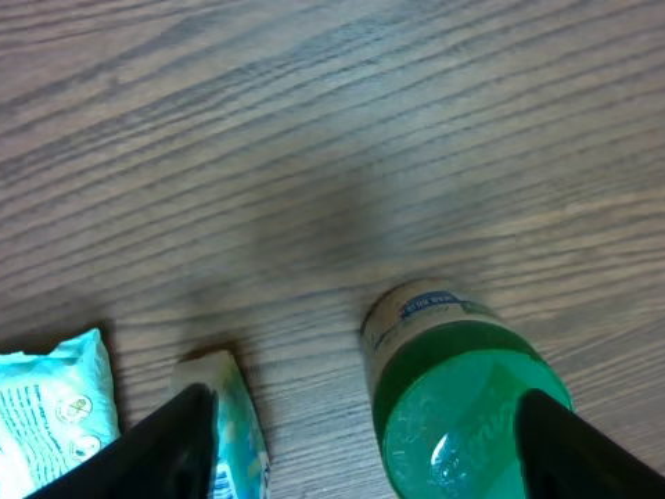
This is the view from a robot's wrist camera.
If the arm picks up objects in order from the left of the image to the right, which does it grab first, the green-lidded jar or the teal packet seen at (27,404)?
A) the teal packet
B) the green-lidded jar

A)

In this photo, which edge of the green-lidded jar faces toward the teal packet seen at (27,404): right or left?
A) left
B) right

A)

